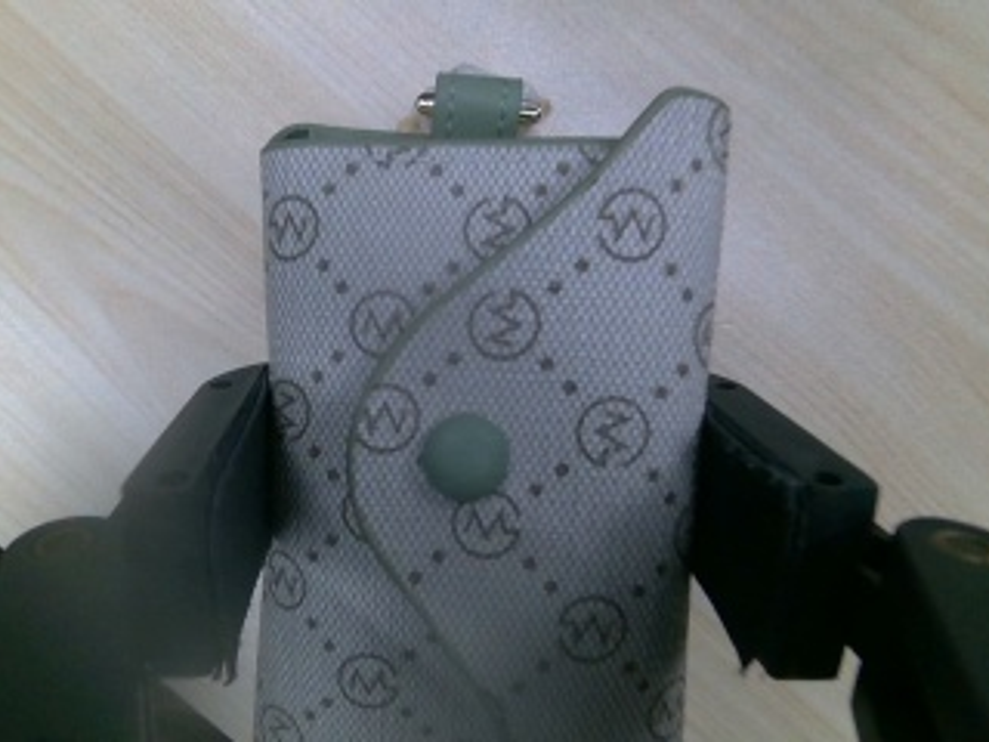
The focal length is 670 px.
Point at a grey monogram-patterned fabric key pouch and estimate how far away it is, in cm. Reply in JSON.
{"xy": [492, 261], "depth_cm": 7.3}
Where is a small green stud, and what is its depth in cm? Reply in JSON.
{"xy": [465, 443], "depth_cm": 7.5}
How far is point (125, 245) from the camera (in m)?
0.16
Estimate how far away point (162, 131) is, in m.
0.15
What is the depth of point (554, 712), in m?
0.08
